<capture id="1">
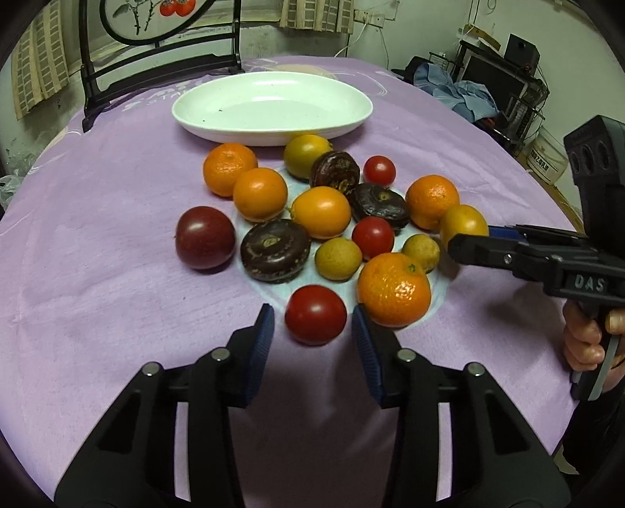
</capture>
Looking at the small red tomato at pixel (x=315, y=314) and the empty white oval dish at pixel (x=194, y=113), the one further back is the empty white oval dish.
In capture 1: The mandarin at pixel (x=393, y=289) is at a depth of four inches.
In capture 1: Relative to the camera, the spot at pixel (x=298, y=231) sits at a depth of five inches.
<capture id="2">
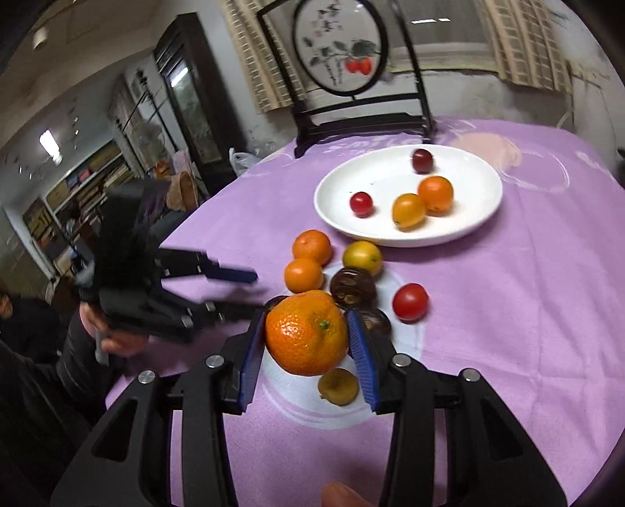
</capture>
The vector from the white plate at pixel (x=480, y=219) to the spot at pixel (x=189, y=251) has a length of twelve inches.
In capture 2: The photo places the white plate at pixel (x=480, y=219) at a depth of seven inches.
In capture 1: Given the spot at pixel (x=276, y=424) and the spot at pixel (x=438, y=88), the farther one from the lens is the spot at pixel (x=438, y=88).
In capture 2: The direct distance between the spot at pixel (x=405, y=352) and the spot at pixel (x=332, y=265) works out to five inches.
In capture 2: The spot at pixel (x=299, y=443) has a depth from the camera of five inches.
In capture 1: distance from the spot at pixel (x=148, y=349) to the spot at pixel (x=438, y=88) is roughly fifty-two inches
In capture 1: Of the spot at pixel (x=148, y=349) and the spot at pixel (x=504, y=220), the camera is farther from the spot at pixel (x=504, y=220).
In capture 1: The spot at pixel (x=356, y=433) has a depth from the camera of four inches.
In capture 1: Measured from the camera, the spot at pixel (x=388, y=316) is four inches away.
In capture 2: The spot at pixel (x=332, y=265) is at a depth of ten inches.
